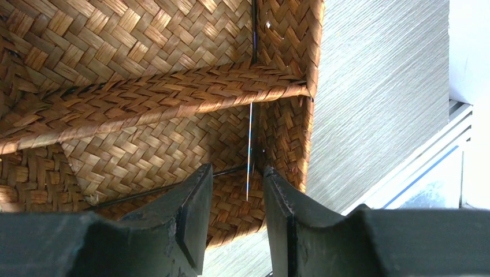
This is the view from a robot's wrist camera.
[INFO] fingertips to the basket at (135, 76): 9.8 centimetres.
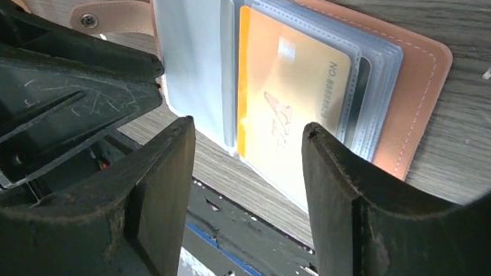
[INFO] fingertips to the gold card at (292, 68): 3.0 centimetres.
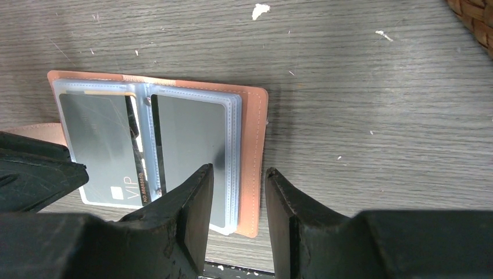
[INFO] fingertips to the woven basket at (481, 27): 13.6 centimetres.
